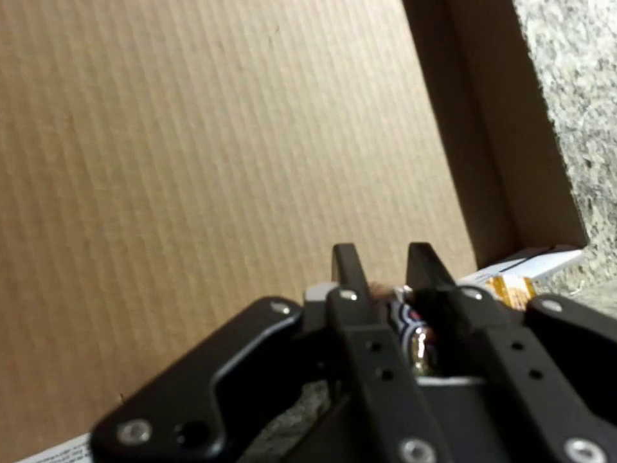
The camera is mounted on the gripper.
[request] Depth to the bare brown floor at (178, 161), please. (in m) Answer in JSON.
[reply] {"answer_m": 0.199}
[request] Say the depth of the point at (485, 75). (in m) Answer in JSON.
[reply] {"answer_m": 0.274}
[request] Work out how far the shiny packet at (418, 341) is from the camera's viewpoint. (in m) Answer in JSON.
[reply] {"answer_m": 0.139}
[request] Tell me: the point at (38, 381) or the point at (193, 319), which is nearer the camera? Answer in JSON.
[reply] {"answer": "point at (38, 381)"}
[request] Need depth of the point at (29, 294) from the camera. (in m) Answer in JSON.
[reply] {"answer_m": 0.168}
